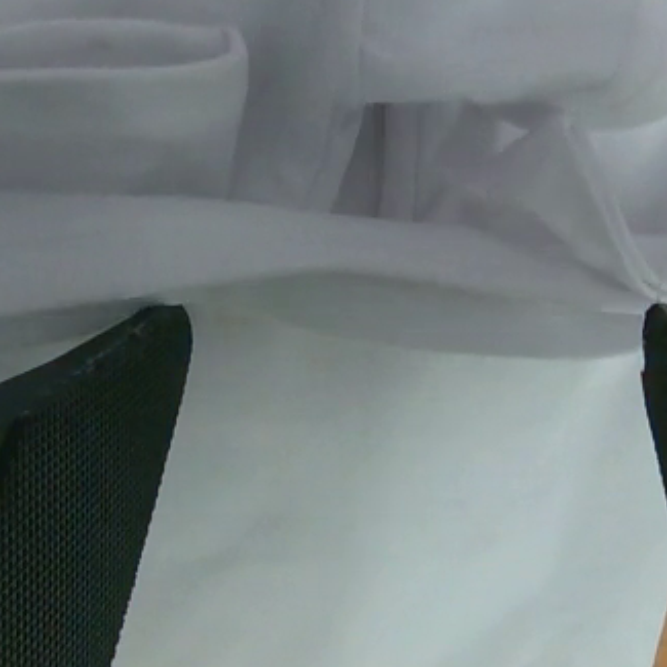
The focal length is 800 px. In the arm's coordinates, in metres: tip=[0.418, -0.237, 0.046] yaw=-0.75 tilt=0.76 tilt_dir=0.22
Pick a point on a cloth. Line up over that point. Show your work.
Cloth: pixel (374, 44)
Where the gripper would land: (390, 317)
Error right in the picture ≈ -0.003 m
Error up in the picture ≈ 0.052 m
Picture right, in the arm's axes = (cos(yaw), sin(yaw)) = (cos(-0.75), sin(-0.75)) = (0.732, -0.682)
Picture up, in the arm's axes = (-sin(yaw), cos(yaw)) = (0.682, 0.732)
Move = error right · picture right + error up · picture up = -0.003 · (0.732, -0.682) + 0.052 · (0.682, 0.732) = (0.033, 0.040) m
Target = tip + move = (0.418, -0.237) + (0.033, 0.040) = (0.451, -0.197) m
Distance to move = √(0.033² + 0.040²) = 0.052 m
Lined up to begin with (within 0.02 m)? 0.052 ≥ 0.02, so no
